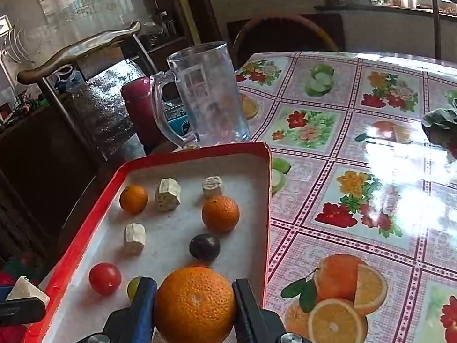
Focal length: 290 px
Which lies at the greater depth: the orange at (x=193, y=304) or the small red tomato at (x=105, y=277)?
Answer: That's the small red tomato.
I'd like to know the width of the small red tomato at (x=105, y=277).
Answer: 3.1 cm, roughly.
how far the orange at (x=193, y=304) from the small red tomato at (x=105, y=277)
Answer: About 17.5 cm.
